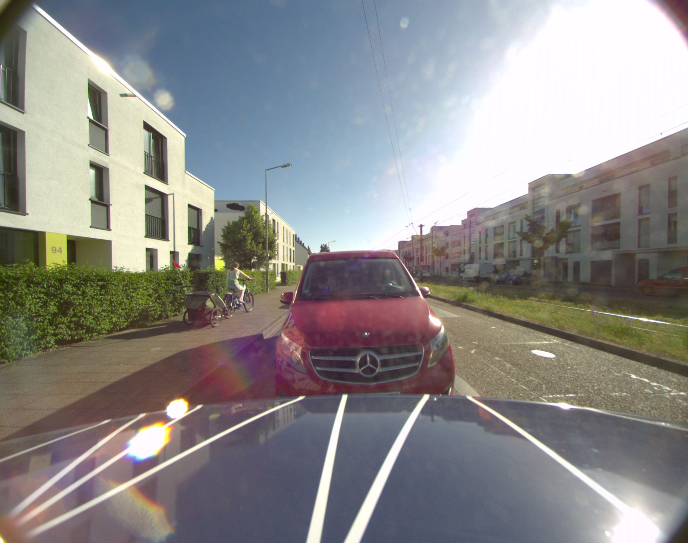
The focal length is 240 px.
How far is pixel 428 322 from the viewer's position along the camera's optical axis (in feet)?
8.66

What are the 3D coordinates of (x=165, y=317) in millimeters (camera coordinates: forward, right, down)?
(7067, -5251, 1273)

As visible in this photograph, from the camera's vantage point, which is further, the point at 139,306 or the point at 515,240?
the point at 515,240

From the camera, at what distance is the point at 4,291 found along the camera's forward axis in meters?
3.67

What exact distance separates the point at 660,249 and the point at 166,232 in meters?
31.3

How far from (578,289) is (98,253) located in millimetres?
29856

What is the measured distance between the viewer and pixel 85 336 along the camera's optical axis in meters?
4.94

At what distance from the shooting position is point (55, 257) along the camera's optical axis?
24.5 feet

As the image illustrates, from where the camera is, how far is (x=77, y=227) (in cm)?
807

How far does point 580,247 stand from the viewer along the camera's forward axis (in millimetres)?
25900

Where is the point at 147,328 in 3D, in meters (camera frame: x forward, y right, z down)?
(6.65, -5.45, 1.50)

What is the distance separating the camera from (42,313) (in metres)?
4.20

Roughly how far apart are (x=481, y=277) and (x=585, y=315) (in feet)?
78.1

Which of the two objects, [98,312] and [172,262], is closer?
[98,312]

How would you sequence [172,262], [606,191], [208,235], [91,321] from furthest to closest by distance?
[606,191], [208,235], [172,262], [91,321]

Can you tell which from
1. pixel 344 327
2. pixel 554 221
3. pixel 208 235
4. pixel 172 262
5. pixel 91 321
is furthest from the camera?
pixel 554 221

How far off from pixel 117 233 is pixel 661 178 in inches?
1415

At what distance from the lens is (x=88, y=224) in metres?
8.43

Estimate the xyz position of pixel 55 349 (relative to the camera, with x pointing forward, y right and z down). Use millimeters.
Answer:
(4512, -5424, 1405)

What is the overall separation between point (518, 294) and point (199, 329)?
652 inches

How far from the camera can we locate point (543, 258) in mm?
26646

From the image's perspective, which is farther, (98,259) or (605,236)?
(605,236)

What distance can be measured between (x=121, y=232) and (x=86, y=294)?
20.9ft
